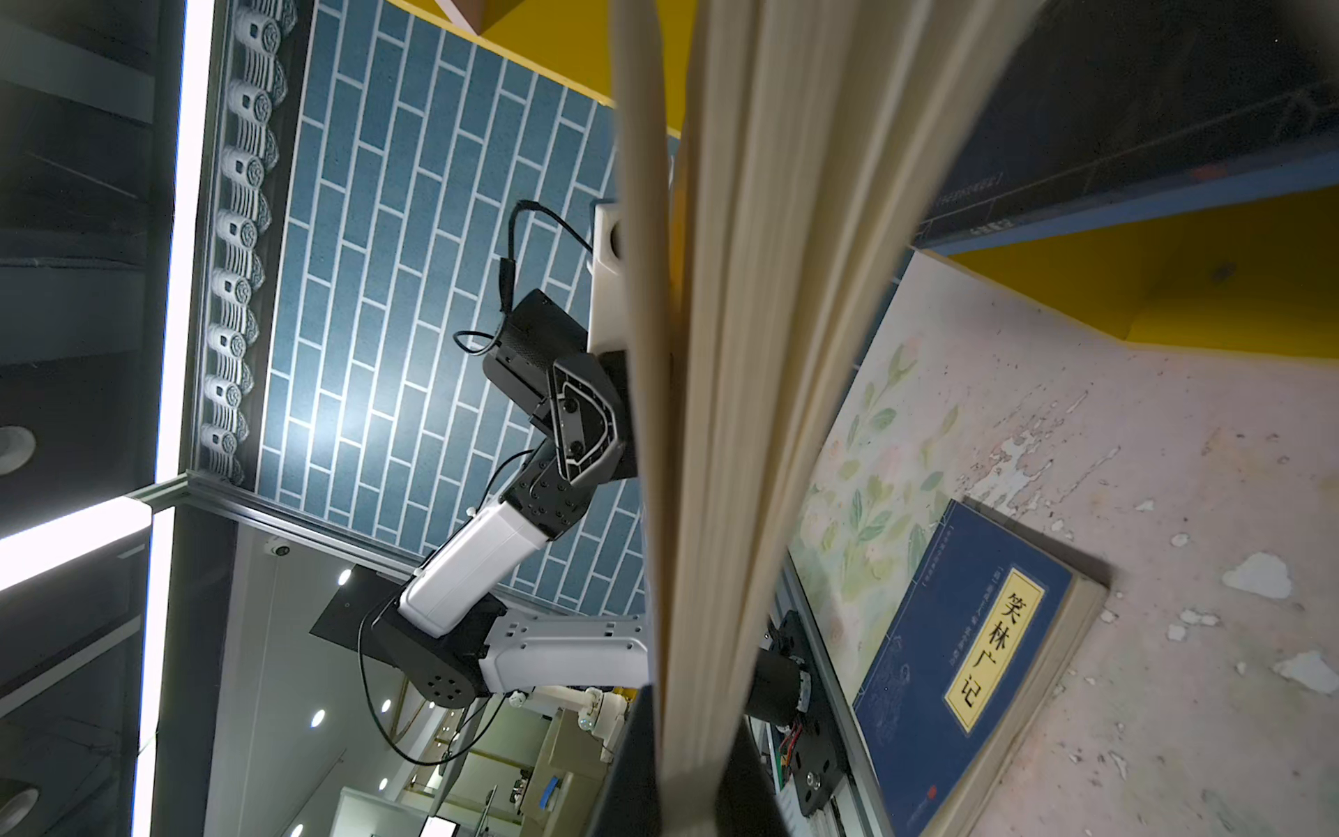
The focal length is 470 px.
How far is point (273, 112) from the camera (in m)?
0.622
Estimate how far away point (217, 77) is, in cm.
61.2
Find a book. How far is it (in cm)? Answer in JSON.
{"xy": [997, 612], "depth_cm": 28.9}
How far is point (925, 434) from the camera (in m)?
0.450
